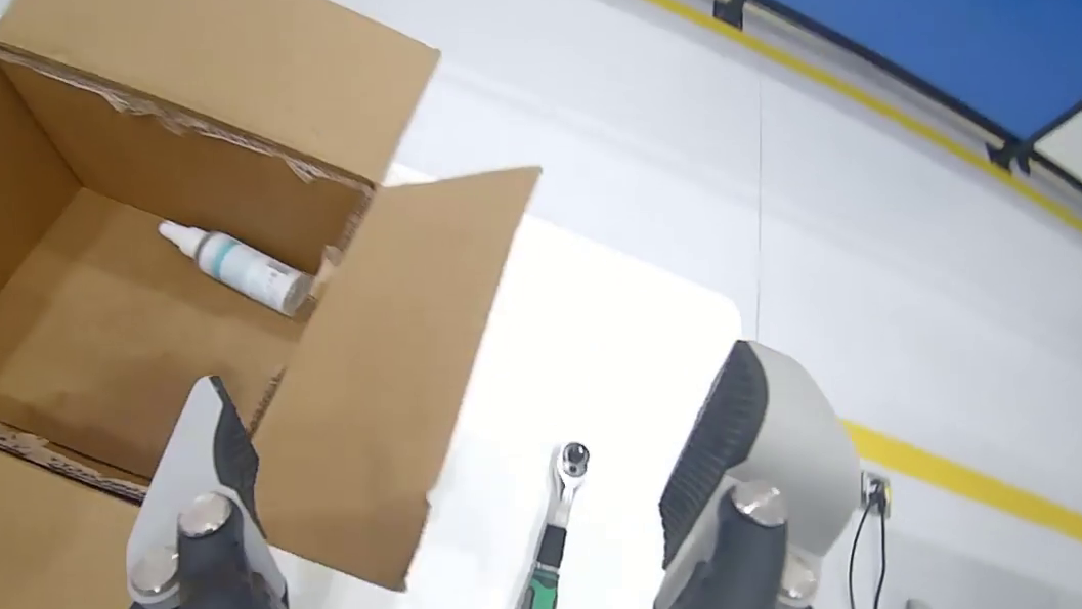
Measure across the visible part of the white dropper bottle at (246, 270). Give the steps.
Physical size ≈ 14.2 cm
Endpoints: (158, 226), (304, 299)
Size in pixels = √((304 - 158)² + (299 - 226)²) = 163 px
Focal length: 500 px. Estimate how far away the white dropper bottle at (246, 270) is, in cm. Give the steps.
Depth = focal length × physical size / size in pixels = 500 × 14.2 / 163 = 43.6 cm
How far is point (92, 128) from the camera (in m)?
0.363
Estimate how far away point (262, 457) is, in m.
0.248
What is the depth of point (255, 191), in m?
0.381
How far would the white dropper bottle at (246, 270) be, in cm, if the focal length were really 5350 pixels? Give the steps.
Depth = focal length × physical size / size in pixels = 5350 × 14.2 / 163 = 466.1 cm
